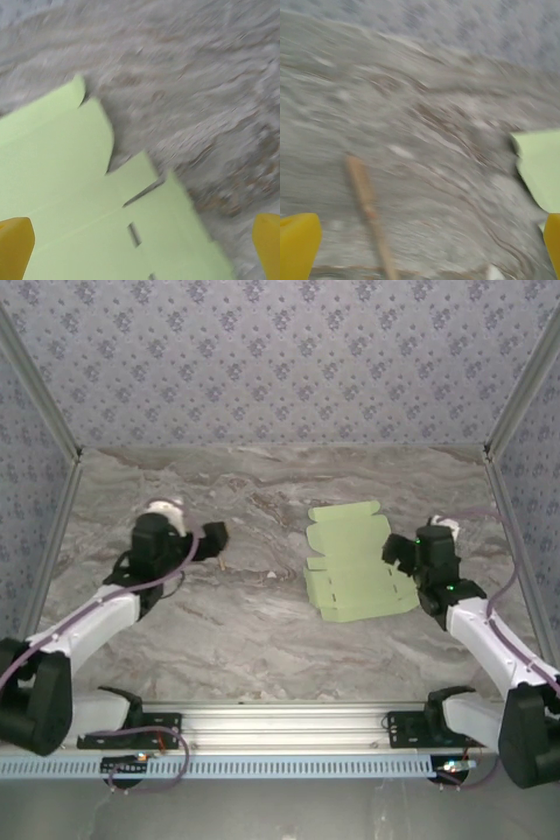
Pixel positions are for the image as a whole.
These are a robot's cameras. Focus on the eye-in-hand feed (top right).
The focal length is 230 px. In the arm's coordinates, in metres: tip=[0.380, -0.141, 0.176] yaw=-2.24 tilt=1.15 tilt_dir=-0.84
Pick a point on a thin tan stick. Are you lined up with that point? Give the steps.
Thin tan stick: pixel (363, 198)
Spot straight below the gripper: (368, 277)
Offset right in the picture ≈ -0.018 m
Offset up in the picture ≈ 0.073 m
Picture right, in the arm's axes = (cos(yaw), sin(yaw)) = (cos(-2.24), sin(-2.24)) = (-0.620, -0.784)
Picture up, in the arm's axes = (-sin(yaw), cos(yaw)) = (0.784, -0.620)
Move = offset right × picture right + offset up × picture up = -0.018 × (-0.620, -0.784) + 0.073 × (0.784, -0.620) = (0.068, -0.031) m
Target = tip + move = (0.380, -0.141) + (0.068, -0.031) = (0.448, -0.172) m
Distance to move = √(0.068² + (-0.031)²) = 0.075 m
Lined up (within 0.02 m)? 0.075 ≥ 0.02, so no
